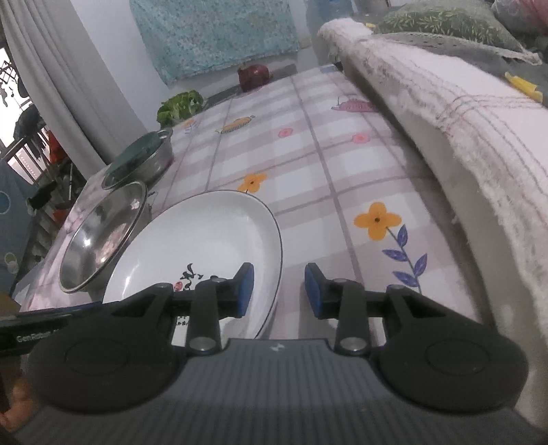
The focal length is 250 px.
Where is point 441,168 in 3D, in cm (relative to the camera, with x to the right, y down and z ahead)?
(13.4, -3.3, 17.6)

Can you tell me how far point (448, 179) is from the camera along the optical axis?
16.6 cm

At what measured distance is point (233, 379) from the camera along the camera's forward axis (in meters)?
0.04

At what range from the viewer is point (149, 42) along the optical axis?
1.71 metres

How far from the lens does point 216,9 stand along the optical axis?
5.098 ft

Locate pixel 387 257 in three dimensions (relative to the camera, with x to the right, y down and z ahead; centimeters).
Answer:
(7.7, 3.3, 16.4)

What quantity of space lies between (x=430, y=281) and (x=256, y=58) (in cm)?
218.1

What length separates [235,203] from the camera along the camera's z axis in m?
0.19

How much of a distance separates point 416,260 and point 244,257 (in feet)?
0.40

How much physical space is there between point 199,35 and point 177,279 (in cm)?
220.9

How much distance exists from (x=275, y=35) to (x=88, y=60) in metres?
1.48

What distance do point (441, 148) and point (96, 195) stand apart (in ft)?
2.25

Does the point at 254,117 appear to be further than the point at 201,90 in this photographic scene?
No

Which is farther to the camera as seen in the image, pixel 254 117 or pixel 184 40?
pixel 184 40

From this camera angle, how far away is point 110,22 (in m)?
1.29

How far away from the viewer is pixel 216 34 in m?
1.71

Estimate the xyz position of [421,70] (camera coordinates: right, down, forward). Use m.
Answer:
(0.169, -0.163, 0.232)

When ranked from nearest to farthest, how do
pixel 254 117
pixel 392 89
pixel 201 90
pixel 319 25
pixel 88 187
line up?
pixel 392 89
pixel 254 117
pixel 88 187
pixel 319 25
pixel 201 90

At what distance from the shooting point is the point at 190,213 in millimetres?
206

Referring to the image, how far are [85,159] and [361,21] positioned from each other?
6.016 feet

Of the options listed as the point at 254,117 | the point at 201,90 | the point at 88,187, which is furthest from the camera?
the point at 201,90

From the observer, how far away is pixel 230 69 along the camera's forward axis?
1943mm
